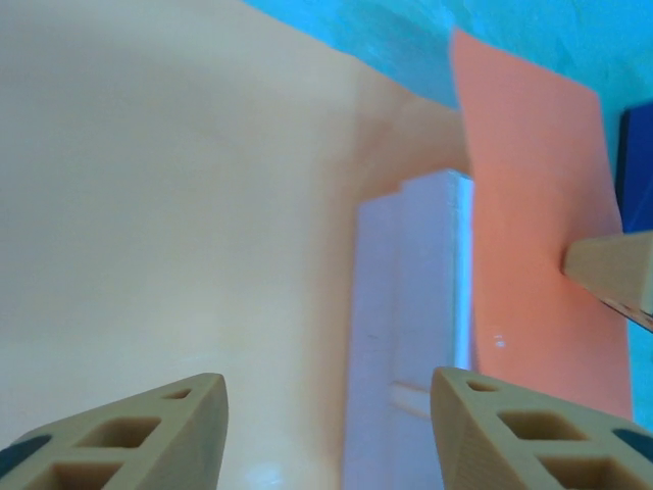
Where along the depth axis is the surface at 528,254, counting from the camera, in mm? 181 mm
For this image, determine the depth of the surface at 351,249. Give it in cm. 21 cm
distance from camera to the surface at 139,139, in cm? 16 cm
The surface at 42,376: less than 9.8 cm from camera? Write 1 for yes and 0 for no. 0
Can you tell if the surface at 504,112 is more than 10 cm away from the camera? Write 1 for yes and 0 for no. 1
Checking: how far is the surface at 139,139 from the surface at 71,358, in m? 0.09 m
